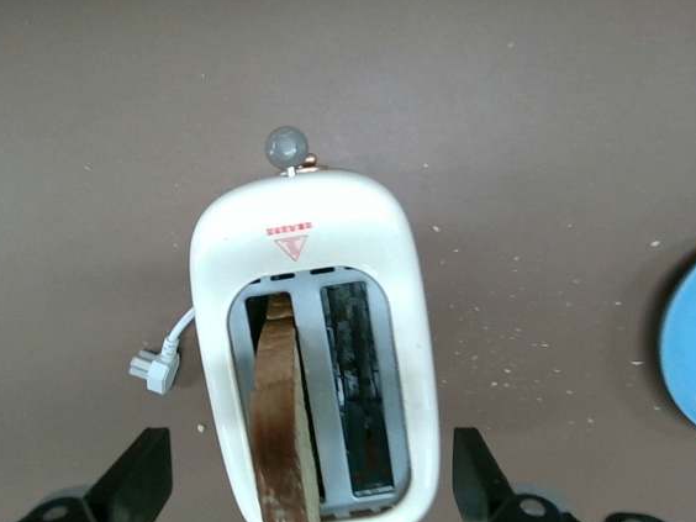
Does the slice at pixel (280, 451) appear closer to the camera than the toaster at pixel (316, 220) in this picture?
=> Yes
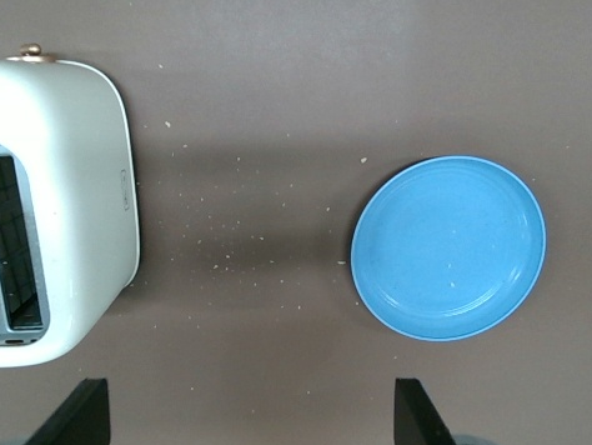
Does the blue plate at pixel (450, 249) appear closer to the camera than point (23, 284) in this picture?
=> No
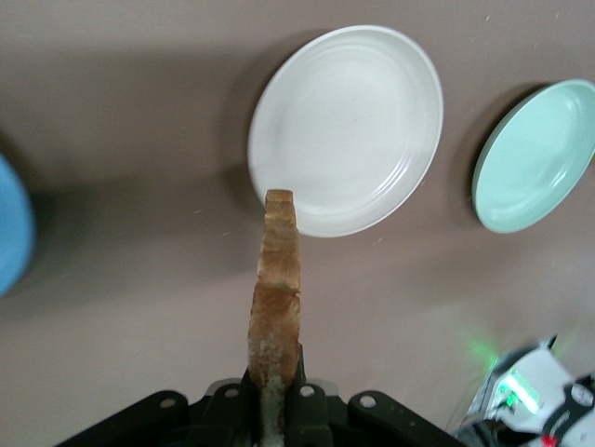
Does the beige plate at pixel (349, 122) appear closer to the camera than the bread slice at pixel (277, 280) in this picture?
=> No
